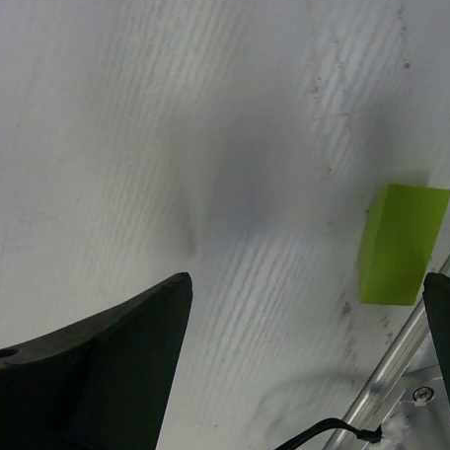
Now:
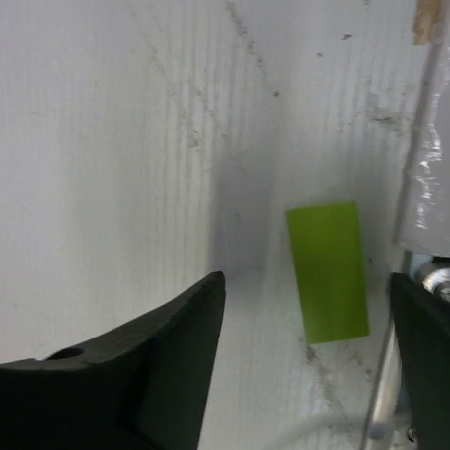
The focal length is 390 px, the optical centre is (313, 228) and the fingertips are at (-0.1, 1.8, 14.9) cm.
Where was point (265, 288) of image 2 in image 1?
[329, 242]
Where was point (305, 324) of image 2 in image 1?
[360, 284]
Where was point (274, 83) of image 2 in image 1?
[409, 54]
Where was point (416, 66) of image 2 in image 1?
out of view
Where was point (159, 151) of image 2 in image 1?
[277, 86]
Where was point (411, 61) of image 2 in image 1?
out of view
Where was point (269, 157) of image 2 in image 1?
[377, 123]
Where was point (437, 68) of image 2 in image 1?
out of view
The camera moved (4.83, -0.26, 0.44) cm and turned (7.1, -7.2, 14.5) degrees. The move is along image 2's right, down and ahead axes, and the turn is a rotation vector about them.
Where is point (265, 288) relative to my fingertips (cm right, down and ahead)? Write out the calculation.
Same point in image 1: (329, 242)
Lens distortion: small
With the camera's turn undone = (329, 242) rotated by (-7.1, 7.2, -14.5) degrees = (388, 280)
Parallax in x = 388 - 265 = 123 px
Pixels from centre = 388 - 313 = 75 px
Depth = (focal length * move right - pixels from centre * move ahead) / parallax = (390 * 4.83 - 75 * 0.44) / 123 = (1883.7 - 33) / 123 = 1850.7 / 123 = 15.0 cm
Right of the camera = (x - centre x) * depth / focal length = (265 - 313) * 15.0 / 390 = -1.8 cm
Down from the camera = (y - centre y) * depth / focal length = (288 - 228) * 15.0 / 390 = 2.3 cm
Offset = (right, down, depth) - fingertips = (-1.8, 2.3, 15.0) - (-0.1, 1.8, 14.9) = (-1.7, 0.5, 0.1) cm
Between the fingers? yes
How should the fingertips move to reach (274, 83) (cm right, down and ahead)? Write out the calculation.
Same point in image 1: (409, 54)
Lens distortion: small
With the camera's turn undone = (409, 54) rotated by (-7.1, 7.2, -14.5) degrees = (416, 80)
Parallax in x = 416 - 274 = 142 px
Pixels from centre = 416 - 313 = 103 px
Depth = (focal length * move right - pixels from centre * move ahead) / parallax = (390 * 4.83 - 103 * 0.44) / 142 = (1883.7 - 45.32) / 142 = 1838.38 / 142 = 12.9 cm
Right of the camera = (x - centre x) * depth / focal length = (274 - 313) * 12.9 / 390 = -1.3 cm
Down from the camera = (y - centre y) * depth / focal length = (83 - 228) * 12.9 / 390 = -4.8 cm
Offset = (right, down, depth) - fingertips = (-1.3, -4.8, 12.9) - (-0.1, 1.8, 14.9) = (-1.2, -6.6, -2.0) cm
Between the fingers? no
